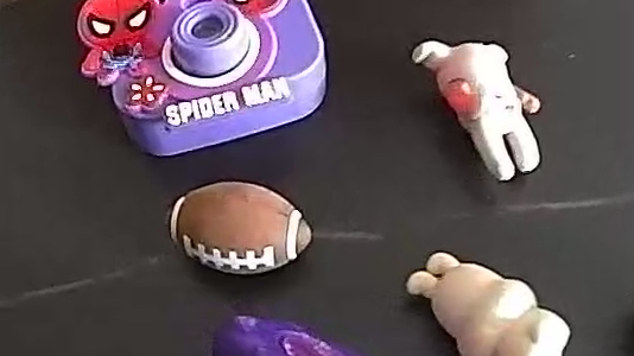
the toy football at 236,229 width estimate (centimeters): 2.0
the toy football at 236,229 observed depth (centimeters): 15.6
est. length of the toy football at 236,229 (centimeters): 3.1
